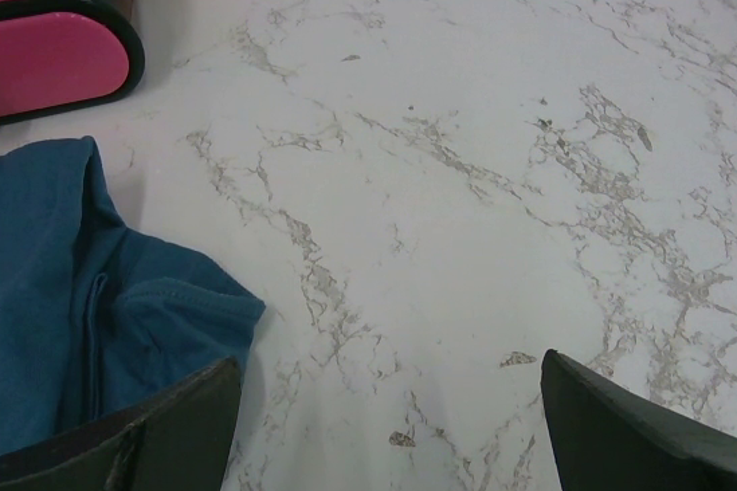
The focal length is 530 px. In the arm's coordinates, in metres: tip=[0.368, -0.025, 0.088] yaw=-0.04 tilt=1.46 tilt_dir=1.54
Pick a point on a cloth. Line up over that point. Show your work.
Cloth: at (87, 314)
Going straight down, the gripper lands at: (398, 451)
Error right in the image ≈ -0.128 m
Error up in the image ≈ 0.049 m
Image right, in the arm's axes = (cos(yaw), sin(yaw)) = (cos(-0.04), sin(-0.04)) = (0.999, -0.040)
Image up, in the arm's axes = (-sin(yaw), cos(yaw)) = (0.040, 0.999)
Move = error right × image right + error up × image up = -0.128 × (0.999, -0.040) + 0.049 × (0.040, 0.999) = (-0.126, 0.054) m
Goal = tip + move = (0.368, -0.025) + (-0.126, 0.054) = (0.242, 0.029) m
Length of the move = √((-0.126)² + 0.054²) = 0.137 m
Lined up before moving (within 0.02 m)? 0.137 ≥ 0.02, so no
